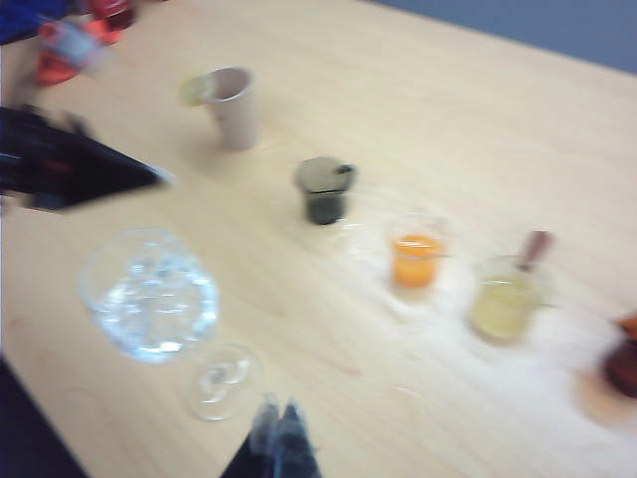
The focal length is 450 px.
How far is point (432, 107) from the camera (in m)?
0.656
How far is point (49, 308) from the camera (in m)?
0.522
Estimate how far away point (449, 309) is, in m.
0.459
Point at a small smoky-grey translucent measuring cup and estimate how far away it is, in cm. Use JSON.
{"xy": [323, 178], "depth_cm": 53.4}
